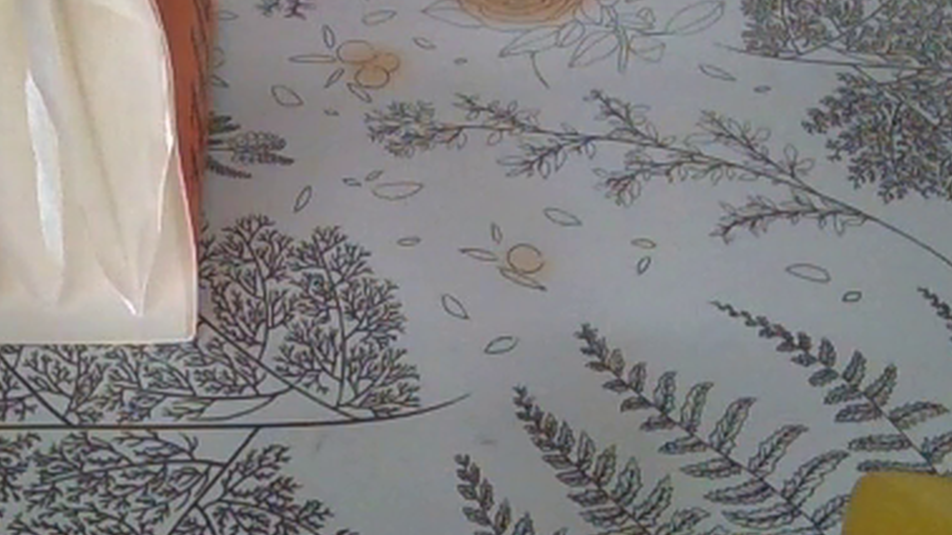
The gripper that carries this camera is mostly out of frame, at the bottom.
- How far ahead of the fingertips is the floral cloth seen at (x=676, y=136), measured along the gripper's pointing direction, in m? Tell me briefly.
- Approx. 0.140m.
- Need the left-right offset of the floral cloth seen at (x=676, y=136) wrt the fingertips. Measure in m. Tell me briefly.
- About 0.077m right.
